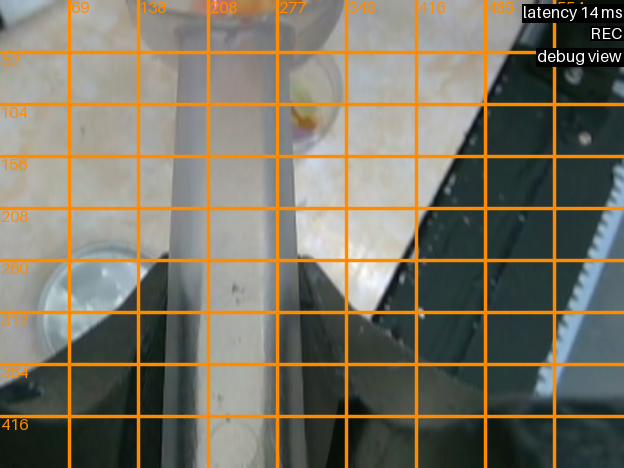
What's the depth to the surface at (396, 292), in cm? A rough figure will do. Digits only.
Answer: 45
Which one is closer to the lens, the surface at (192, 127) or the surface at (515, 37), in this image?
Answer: surface at (192, 127)
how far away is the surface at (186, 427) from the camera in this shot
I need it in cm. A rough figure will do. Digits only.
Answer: 11
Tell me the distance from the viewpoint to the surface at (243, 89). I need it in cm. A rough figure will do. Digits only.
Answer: 13
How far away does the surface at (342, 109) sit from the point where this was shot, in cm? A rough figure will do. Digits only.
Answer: 47
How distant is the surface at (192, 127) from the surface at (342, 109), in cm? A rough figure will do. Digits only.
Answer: 35
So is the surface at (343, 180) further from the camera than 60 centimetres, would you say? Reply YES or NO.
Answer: NO
